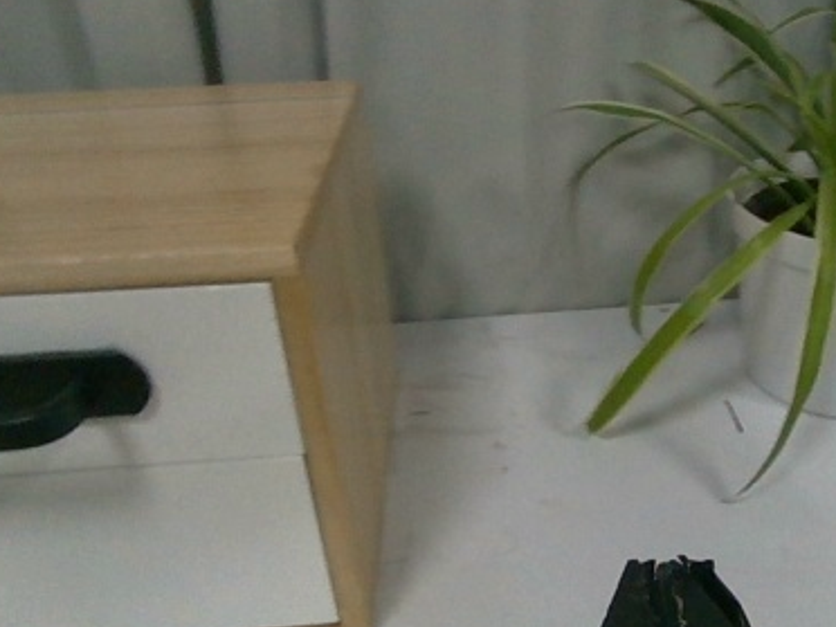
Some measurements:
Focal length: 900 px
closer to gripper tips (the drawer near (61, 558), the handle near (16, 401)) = The handle
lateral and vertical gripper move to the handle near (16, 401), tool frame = 198 mm left, 97 mm down
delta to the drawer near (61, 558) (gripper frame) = 221 mm left, 194 mm down, 221 mm forward
